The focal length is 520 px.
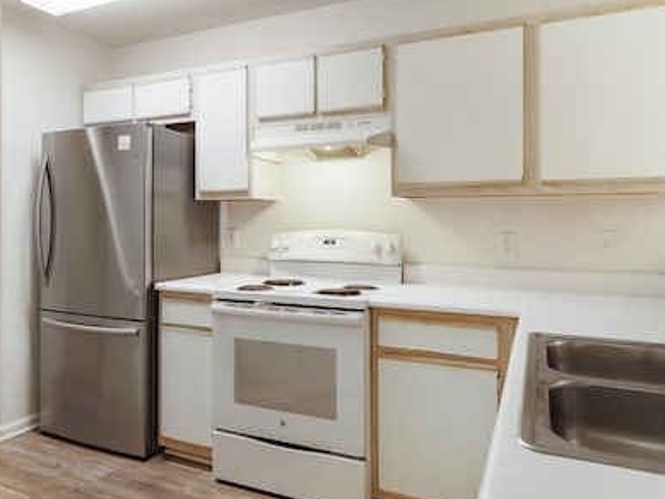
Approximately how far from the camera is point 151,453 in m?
2.78

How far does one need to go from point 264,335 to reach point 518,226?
4.53 ft

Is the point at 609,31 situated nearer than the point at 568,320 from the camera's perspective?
No

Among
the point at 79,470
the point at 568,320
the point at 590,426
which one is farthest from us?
the point at 79,470

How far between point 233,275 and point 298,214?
0.57 m

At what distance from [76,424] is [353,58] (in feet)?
8.32

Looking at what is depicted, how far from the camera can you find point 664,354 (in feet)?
4.67

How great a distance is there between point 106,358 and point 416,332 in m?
1.71

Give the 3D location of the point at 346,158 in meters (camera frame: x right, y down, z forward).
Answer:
(0.07, -0.53, 2.97)

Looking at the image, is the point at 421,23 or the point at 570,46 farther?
the point at 421,23

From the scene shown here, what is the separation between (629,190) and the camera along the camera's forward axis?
2229 mm

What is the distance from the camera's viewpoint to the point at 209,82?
9.57 feet

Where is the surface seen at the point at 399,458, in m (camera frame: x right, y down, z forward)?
(0.28, 0.90, 2.29)

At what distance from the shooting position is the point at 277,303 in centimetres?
244

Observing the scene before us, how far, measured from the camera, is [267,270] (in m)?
3.23

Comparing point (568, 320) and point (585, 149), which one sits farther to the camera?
point (585, 149)

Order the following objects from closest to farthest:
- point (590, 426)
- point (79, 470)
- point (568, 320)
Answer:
point (590, 426), point (568, 320), point (79, 470)

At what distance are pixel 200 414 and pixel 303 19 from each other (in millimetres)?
2346

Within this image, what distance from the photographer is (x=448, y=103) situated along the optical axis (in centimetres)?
245

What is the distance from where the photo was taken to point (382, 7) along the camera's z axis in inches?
113

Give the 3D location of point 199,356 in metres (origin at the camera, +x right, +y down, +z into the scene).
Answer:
(-0.71, 0.56, 2.68)

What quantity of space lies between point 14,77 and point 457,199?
2.67 m

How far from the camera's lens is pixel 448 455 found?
7.27 ft
